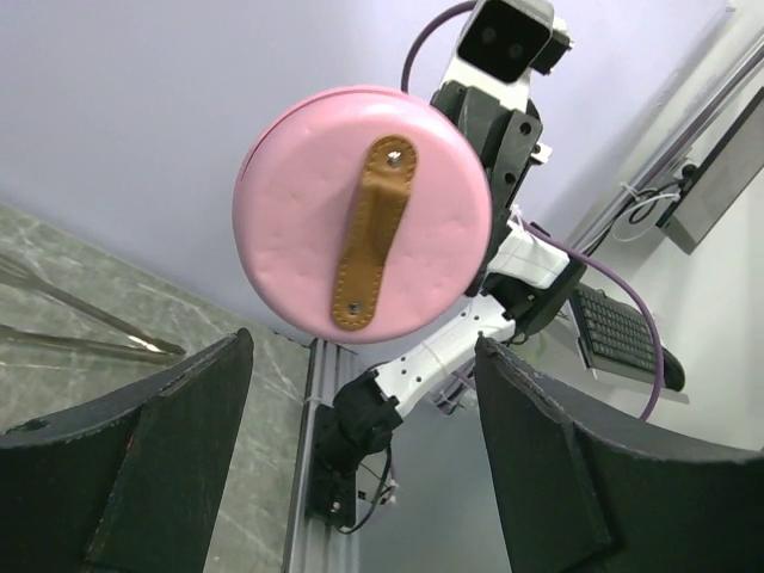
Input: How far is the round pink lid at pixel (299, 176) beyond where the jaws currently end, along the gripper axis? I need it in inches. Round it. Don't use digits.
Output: two inches
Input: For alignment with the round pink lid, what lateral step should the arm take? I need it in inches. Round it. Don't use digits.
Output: left: one inch
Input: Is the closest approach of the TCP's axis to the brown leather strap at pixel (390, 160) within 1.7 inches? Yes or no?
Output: yes
